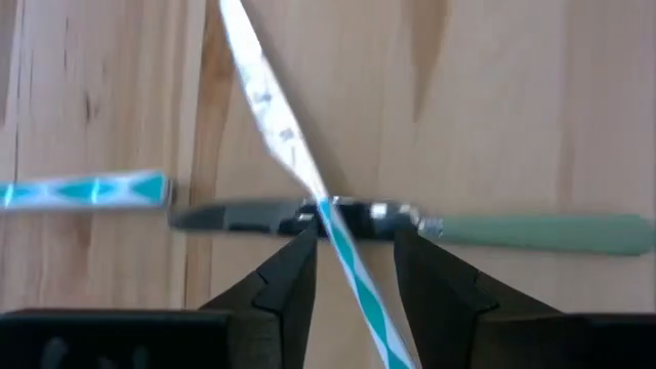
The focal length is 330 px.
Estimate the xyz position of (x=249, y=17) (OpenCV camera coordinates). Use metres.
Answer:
(-0.038, -0.081, 0.157)

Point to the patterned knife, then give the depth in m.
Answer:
[349,255], 0.149 m

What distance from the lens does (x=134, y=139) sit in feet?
0.50

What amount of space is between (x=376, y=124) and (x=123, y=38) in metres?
0.13

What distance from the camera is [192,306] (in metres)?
0.15

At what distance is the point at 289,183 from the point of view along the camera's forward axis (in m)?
0.15

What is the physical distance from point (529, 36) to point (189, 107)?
16.8 cm

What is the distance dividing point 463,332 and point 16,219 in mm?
190

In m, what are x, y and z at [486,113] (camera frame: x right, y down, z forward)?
(0.075, -0.036, 0.160)

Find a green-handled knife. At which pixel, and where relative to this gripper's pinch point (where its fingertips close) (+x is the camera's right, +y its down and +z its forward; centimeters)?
(533,231), offset (8.7, 0.2, 4.8)

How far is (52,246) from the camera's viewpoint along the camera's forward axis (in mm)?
150

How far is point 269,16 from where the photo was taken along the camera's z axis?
0.517ft

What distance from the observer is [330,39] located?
0.16 m

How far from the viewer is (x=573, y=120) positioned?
0.16m

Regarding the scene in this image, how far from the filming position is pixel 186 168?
0.505 ft

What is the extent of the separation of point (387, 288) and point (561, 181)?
0.324ft
